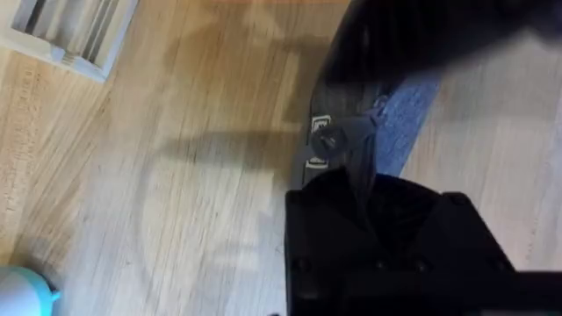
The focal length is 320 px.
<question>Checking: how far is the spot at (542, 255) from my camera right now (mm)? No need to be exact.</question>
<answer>263</answer>
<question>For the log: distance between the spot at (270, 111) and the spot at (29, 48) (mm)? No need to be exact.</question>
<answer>170</answer>
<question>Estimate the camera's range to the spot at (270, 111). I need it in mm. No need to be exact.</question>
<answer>269</answer>
